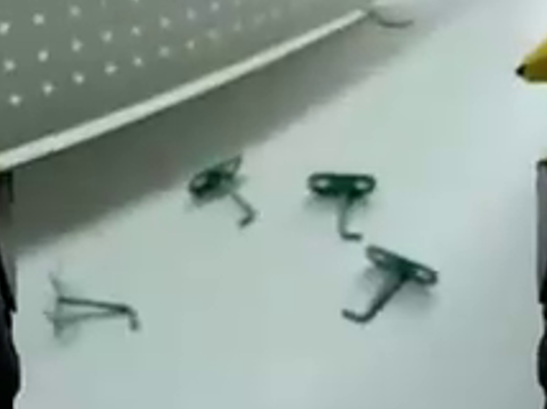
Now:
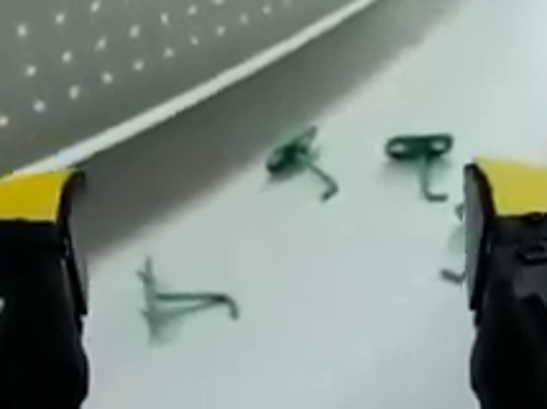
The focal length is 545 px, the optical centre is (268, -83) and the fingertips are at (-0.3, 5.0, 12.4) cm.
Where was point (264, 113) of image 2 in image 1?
[201, 135]
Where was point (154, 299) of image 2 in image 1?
[60, 302]
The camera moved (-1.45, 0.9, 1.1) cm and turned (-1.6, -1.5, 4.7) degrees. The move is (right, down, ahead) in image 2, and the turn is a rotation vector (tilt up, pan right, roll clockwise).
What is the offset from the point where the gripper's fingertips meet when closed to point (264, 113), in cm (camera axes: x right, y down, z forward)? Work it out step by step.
In image 1: (201, 135)
Lens distortion: too large to triangulate
Depth by eye ≈ 37.8 cm
Right of the camera ≈ -0.3 cm
Down from the camera ≈ 14.2 cm
From the fingertips = (right, down, depth) - fingertips = (-0.3, 14.2, 37.8) - (-0.3, 5.0, 12.4) = (0.0, 9.2, 25.4) cm
Is that point where the fingertips would close? no
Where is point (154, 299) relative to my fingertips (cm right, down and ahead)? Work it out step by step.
In image 1: (60, 302)
Lens distortion: too large to triangulate
Depth by eye ≈ 21.3 cm
Right of the camera ≈ -5.5 cm
Down from the camera ≈ 18.5 cm
From the fingertips = (right, down, depth) - fingertips = (-5.5, 18.5, 21.3) - (-0.3, 5.0, 12.4) = (-5.2, 13.5, 8.9) cm
Is that point where the fingertips would close? no
